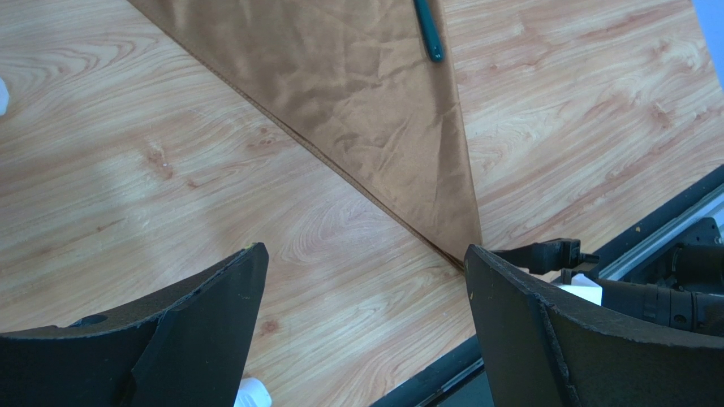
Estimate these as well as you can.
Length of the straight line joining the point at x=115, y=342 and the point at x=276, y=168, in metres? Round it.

0.29 m

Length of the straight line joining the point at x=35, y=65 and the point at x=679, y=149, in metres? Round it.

0.76 m

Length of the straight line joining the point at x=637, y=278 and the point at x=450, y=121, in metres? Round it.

0.33 m

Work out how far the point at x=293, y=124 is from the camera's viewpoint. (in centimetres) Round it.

35 cm

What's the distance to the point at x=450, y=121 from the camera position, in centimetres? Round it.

40 cm

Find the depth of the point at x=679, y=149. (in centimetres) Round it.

53 cm

